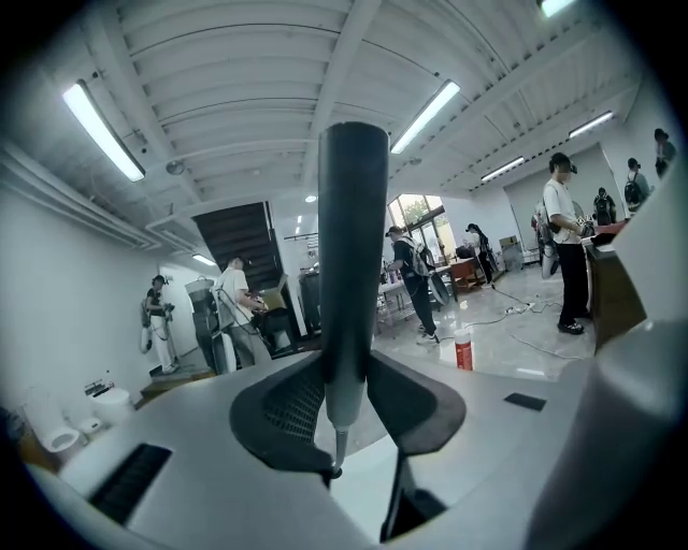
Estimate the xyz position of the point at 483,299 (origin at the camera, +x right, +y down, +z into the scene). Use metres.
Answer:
(3.942, 0.855, 3.899)

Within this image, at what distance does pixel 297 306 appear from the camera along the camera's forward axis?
380.0cm

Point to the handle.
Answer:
[353, 269]

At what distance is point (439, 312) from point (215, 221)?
6.812 meters

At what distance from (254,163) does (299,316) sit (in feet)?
12.066

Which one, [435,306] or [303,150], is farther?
[435,306]

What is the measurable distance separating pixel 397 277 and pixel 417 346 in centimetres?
216.8

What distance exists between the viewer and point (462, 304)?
4141mm

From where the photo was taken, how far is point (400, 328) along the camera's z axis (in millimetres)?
4010

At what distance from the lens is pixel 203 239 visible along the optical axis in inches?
148.41

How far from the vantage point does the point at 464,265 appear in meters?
5.406

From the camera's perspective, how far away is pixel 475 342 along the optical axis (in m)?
2.233

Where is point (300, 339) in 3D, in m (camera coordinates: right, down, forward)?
(-1.101, 1.637, 3.535)

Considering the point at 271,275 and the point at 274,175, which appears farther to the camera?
the point at 271,275

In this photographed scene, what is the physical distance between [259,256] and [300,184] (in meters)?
2.883

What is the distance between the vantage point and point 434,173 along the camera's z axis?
5.090 metres

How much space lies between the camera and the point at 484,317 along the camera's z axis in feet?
9.485

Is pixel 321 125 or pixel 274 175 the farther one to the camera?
pixel 274 175
